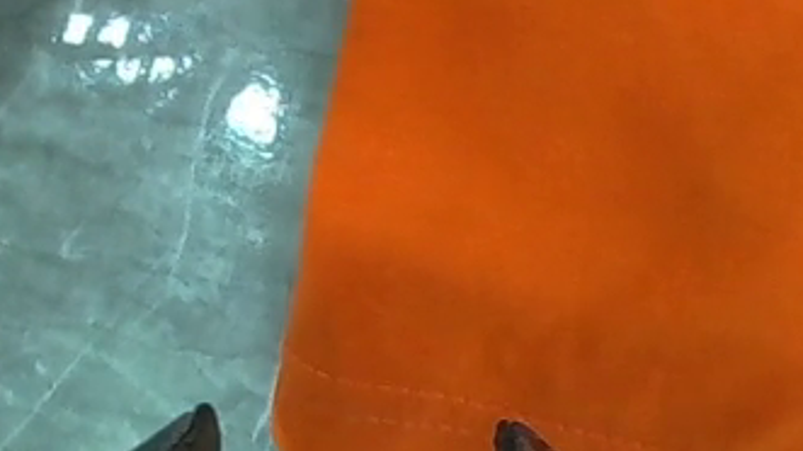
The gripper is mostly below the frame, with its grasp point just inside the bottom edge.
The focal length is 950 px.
Operator: How much space is there between your fingertips and the orange cloth at (743, 173) (inches)?
Robot: About 3.0 inches.
